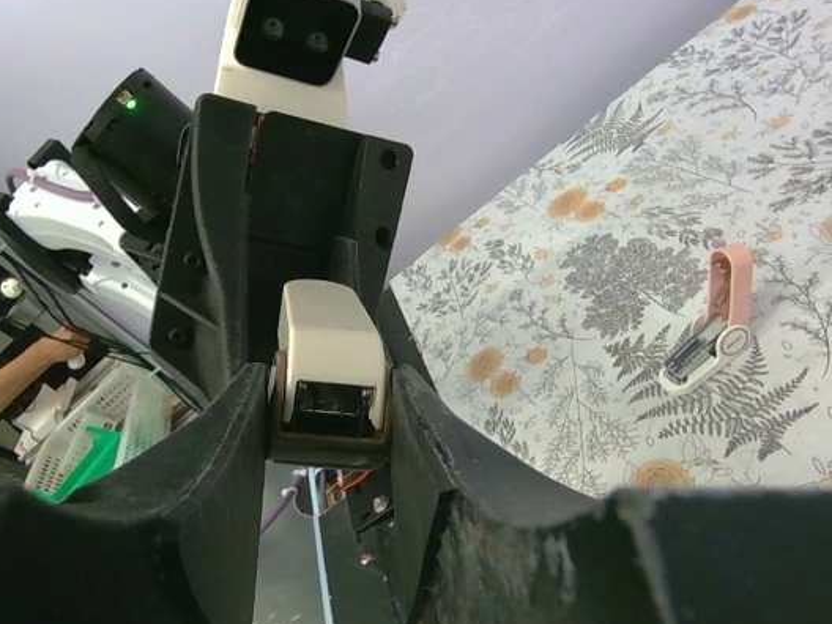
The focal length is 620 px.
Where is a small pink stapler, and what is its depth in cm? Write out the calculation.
Location: (722, 336)
Endpoints: (689, 392), (751, 253)
Span in pixels = √((751 - 689)² + (392 - 253)²) = 152 px
Actual span ≈ 10.3 cm
Distance from the camera = focal length × actual span / span in pixels = 620 × 10.3 / 152 = 42.0 cm
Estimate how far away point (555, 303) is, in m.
0.591
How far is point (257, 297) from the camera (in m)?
0.239
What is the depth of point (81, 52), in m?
0.708
